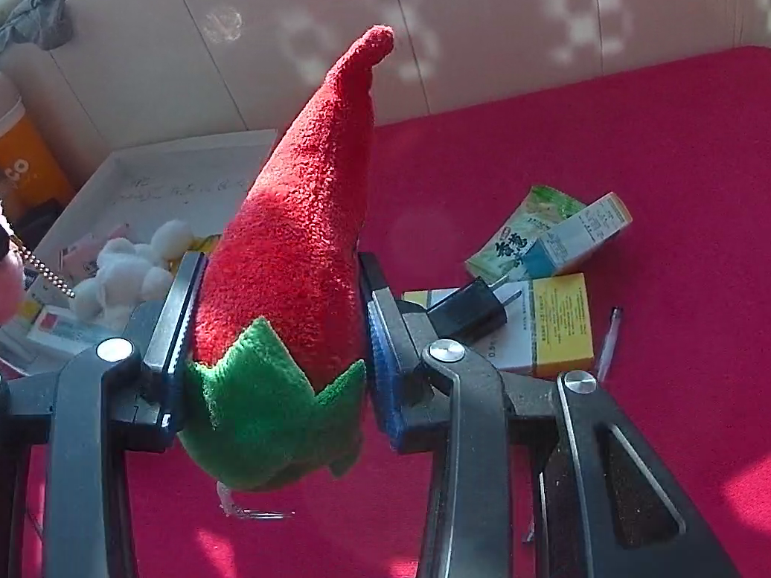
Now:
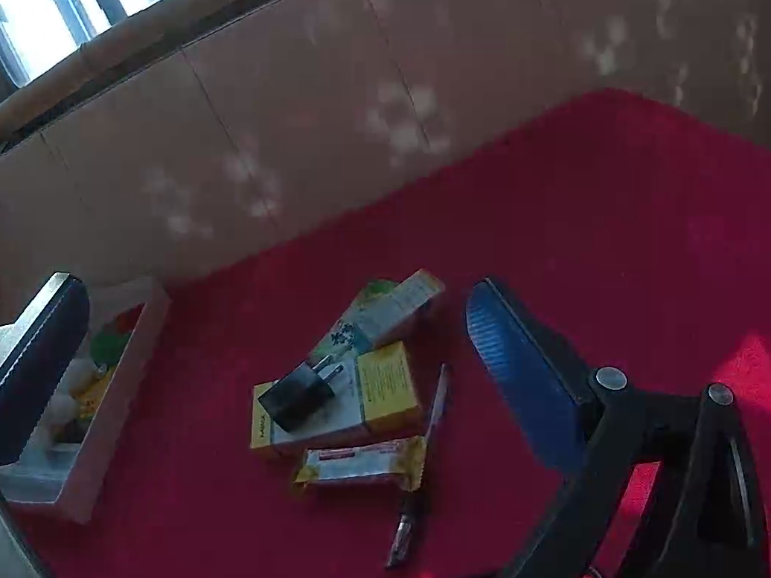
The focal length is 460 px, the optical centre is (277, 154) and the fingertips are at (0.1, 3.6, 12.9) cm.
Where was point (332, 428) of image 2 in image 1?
[499, 364]
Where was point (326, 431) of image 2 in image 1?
[491, 364]
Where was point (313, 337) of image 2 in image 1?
[473, 240]
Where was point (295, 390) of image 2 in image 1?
[470, 313]
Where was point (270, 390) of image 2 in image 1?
[443, 305]
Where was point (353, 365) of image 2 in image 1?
[529, 290]
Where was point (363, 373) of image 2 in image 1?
[538, 303]
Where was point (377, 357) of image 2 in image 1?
[554, 286]
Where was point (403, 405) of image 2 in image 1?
[579, 354]
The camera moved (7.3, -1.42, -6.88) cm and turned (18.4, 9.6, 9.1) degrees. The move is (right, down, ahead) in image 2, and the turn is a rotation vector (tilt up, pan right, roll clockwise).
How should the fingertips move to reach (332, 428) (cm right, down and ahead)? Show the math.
Same point in image 1: (499, 364)
Lens distortion: too large to triangulate
Depth ≈ 25.2 cm
Right of the camera ≈ 3.5 cm
Down from the camera ≈ 17.4 cm
Offset = (right, down, depth) − fingertips = (3.5, 17.4, 25.2) − (0.1, 3.6, 12.9) = (3.4, 13.8, 12.3) cm
Between the fingers? no
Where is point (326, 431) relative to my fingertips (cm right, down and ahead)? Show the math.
Same point in image 1: (491, 364)
Lens distortion: too large to triangulate
Depth ≈ 25.3 cm
Right of the camera ≈ 3.1 cm
Down from the camera ≈ 17.6 cm
Offset = (right, down, depth) − fingertips = (3.1, 17.6, 25.3) − (0.1, 3.6, 12.9) = (3.0, 14.0, 12.4) cm
Between the fingers? no
